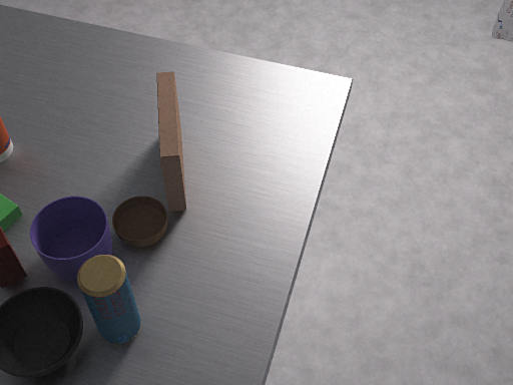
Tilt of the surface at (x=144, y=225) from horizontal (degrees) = 0
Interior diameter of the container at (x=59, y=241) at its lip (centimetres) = 9.4
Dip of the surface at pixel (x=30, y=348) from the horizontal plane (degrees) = 0
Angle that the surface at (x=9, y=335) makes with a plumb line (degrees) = 43
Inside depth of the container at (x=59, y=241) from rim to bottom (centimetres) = 6.4
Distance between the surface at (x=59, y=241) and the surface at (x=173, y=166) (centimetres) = 19.6
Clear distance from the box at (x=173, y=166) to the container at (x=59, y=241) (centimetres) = 8.7
